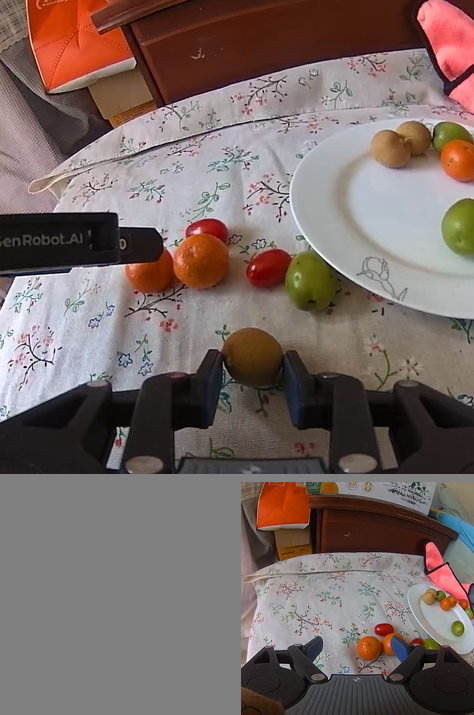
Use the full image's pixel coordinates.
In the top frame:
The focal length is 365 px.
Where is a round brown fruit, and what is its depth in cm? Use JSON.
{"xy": [252, 356], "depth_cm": 13.5}
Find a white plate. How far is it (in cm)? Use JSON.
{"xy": [392, 238], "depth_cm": 20.1}
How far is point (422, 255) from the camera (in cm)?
18.7
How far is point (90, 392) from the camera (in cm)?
8.2
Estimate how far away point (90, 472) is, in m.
0.051
